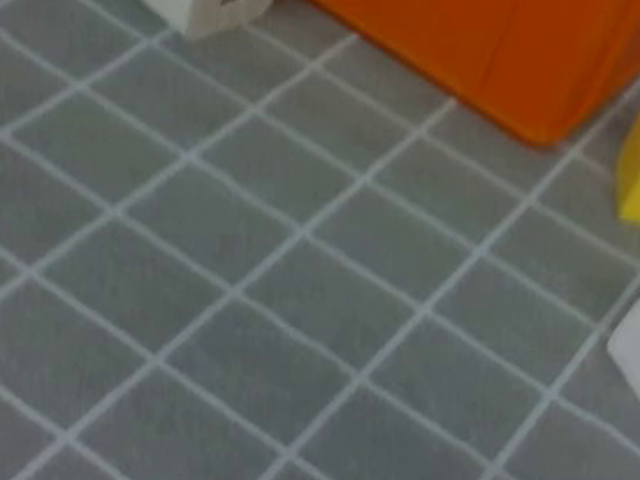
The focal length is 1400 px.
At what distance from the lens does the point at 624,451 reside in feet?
1.40

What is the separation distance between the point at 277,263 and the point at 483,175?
9.7 centimetres

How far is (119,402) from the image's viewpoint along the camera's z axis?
393mm

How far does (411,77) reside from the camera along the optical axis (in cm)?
53.7

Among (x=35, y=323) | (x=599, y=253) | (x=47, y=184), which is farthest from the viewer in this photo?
(x=599, y=253)

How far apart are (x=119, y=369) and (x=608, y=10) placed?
0.21m

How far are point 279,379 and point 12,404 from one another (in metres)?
0.08

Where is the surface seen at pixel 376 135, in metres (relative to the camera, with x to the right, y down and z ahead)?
(0.020, -0.038, 0.505)

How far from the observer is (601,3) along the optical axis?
1.550ft

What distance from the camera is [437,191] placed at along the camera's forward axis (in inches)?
19.36

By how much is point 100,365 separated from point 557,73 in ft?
0.65

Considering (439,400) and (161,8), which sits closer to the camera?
(439,400)

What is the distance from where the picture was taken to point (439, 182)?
496 millimetres

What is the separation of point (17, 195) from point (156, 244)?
0.05 m

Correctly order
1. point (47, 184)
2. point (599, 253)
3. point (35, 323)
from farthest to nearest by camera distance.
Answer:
point (599, 253) → point (47, 184) → point (35, 323)

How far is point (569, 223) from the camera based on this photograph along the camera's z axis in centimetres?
49.7

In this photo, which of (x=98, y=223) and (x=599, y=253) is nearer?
(x=98, y=223)

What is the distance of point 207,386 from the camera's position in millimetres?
405

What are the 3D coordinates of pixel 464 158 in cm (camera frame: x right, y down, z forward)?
(5.3, -3.0, 50.9)

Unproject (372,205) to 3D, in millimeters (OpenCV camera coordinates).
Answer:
(18, -12, 478)

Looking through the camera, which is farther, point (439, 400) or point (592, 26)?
point (592, 26)

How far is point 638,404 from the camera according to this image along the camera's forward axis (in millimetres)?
442

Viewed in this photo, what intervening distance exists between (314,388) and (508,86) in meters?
0.16
